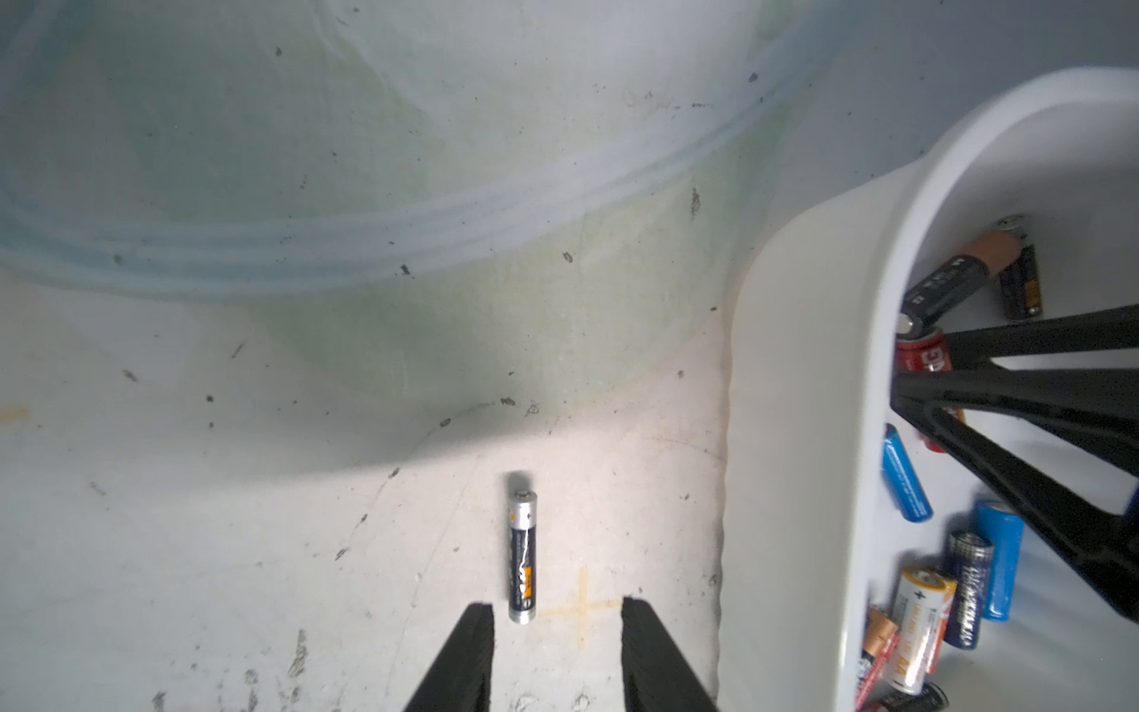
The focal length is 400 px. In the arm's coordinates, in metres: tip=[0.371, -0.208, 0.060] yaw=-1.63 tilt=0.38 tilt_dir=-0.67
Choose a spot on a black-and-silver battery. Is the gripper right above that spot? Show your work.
Black-and-silver battery: at (522, 558)
Spot straight below the gripper: (533, 519)
Gap right in the image: about -0.004 m
Gap up in the image: about -0.012 m
Image right, in the arm's axes = (cos(yaw), sin(yaw)) = (cos(-1.63), sin(-1.63)) = (-0.059, -0.998)
Image up, in the arm's axes = (-sin(yaw), cos(yaw)) = (0.998, -0.059)
Move = gap right * image right + gap up * image up = -0.004 * (-0.059, -0.998) + (-0.012) * (0.998, -0.059) = (-0.012, 0.005) m
New position = tip + move = (0.371, -0.208) + (-0.012, 0.005) = (0.359, -0.203) m
Length of the move = sqrt((-0.012)^2 + 0.005^2) = 0.013 m
Lined up (within 0.02 m)? 0.013 < 0.02, so yes
